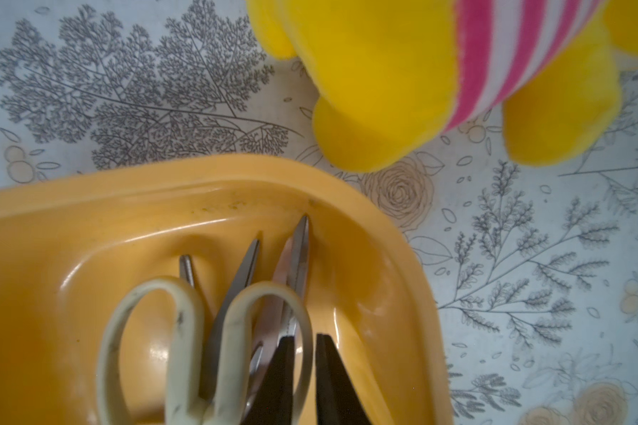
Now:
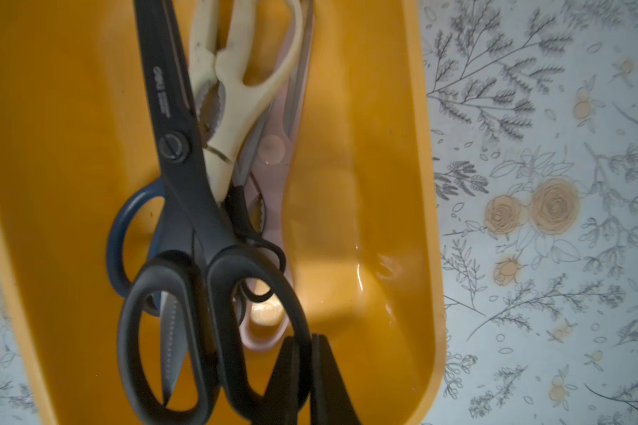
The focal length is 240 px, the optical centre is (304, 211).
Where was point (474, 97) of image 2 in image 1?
[503, 303]
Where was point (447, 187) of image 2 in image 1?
[472, 404]
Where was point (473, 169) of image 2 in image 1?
[502, 382]
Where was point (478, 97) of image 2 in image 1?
[507, 301]
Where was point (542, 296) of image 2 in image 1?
out of view
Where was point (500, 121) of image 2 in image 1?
[534, 326]
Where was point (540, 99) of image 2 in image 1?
[581, 297]
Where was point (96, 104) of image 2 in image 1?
[36, 393]
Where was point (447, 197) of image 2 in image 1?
[472, 415]
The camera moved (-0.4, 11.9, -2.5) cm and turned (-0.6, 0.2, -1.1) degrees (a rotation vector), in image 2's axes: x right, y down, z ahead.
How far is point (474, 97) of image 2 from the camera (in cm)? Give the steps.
Same point in image 1: (503, 303)
Lens distortion: small, but non-square pixels can throw off triangulation
Depth ≈ 16.0 cm
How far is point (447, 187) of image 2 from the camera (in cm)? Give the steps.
Same point in image 1: (472, 404)
Lens distortion: small, but non-square pixels can throw off triangulation
Depth ≈ 16.4 cm
